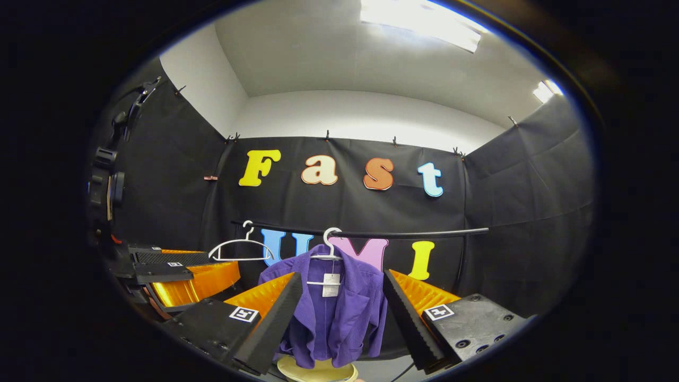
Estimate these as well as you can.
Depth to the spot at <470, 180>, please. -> 103.7 cm
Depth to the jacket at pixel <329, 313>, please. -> 40.0 cm
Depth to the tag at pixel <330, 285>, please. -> 42.7 cm
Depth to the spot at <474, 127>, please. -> 178.7 cm
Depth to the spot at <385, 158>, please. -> 111.3 cm
